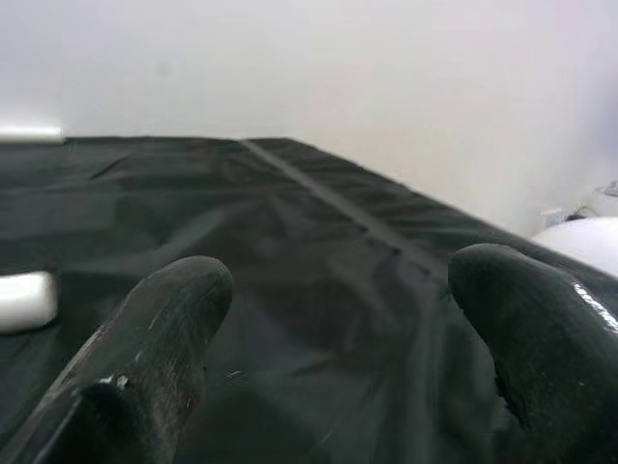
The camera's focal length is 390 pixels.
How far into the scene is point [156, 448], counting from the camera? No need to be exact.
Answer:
0.06 m or so.
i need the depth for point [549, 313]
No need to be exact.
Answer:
I'd estimate 0.07 m.
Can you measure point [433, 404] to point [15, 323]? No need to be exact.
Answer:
Best guess: 0.20 m.
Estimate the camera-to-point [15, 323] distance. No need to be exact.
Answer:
Roughly 0.19 m.
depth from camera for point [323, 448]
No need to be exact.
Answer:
Estimated at 0.14 m.
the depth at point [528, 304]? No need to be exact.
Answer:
Estimated at 0.07 m.
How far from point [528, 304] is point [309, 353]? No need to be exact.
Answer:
I get 0.13 m.
